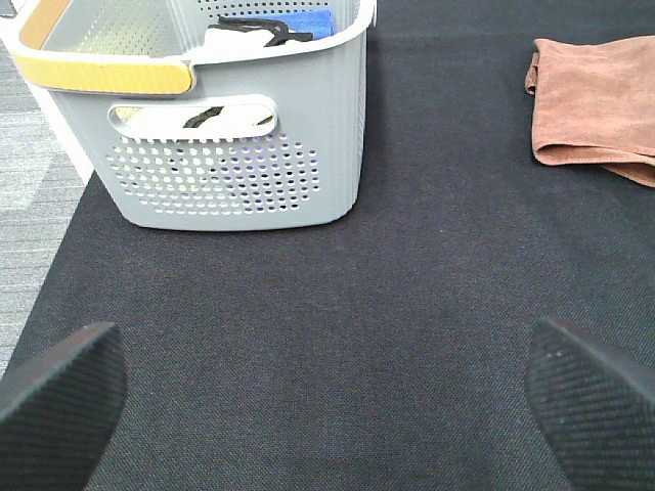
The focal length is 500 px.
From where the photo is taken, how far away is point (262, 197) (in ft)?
1.35

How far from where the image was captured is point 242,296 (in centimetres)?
40.7

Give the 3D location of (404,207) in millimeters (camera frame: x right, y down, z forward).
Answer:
(72, -15, 457)

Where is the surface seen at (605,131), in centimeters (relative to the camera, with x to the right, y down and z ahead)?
(26.1, -8.6, 47.5)

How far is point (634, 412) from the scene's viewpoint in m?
0.08

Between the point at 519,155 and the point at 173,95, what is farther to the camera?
the point at 519,155

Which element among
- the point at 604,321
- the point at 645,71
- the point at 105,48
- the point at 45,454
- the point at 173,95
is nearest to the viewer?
the point at 45,454

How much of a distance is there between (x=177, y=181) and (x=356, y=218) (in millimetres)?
157

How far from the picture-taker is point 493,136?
51.3 cm

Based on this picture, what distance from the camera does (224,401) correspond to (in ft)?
1.16

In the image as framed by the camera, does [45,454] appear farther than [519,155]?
No

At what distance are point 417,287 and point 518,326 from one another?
0.08 meters

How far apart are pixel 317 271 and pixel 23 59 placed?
0.824ft

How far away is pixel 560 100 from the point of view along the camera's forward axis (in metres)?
0.51

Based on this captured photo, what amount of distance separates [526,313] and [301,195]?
0.642 ft

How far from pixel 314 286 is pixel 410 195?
0.13 meters

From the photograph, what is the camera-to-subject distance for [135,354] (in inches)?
15.00

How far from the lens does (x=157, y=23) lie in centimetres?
54.3

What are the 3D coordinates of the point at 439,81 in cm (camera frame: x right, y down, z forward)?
(13.0, -16.2, 57.9)

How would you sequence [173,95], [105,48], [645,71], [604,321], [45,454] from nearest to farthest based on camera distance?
[45,454] → [173,95] → [604,321] → [105,48] → [645,71]

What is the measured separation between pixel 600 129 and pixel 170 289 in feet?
1.36

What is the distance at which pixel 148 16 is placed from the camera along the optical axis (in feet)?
1.72

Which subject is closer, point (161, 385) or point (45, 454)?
point (45, 454)
